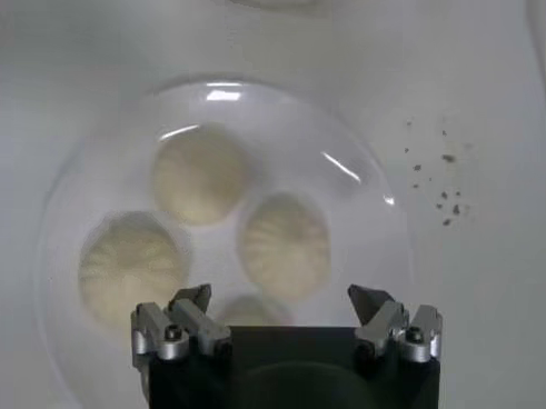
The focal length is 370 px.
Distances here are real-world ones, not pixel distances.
The distance of the spot at pixel [101, 293] from the spot at pixel [539, 266] is about 444 mm.
The depth of the spot at pixel [61, 119] is 322 mm.
The range from the camera to the spot at pixel [465, 183] is 399 mm.
